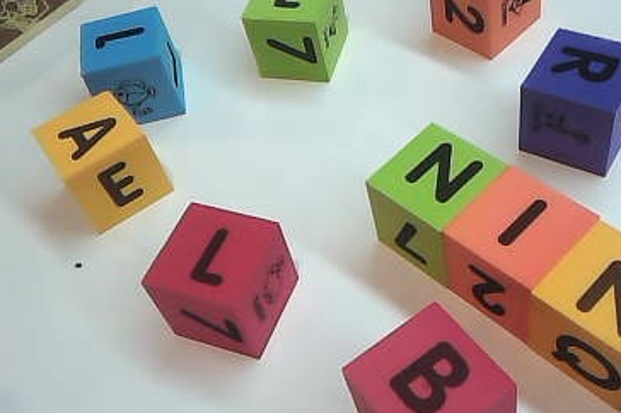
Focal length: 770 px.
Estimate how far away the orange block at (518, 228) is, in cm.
36.9
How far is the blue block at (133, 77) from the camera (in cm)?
48.0
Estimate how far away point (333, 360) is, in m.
0.380
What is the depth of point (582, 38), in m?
0.421
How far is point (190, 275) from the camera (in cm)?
36.2
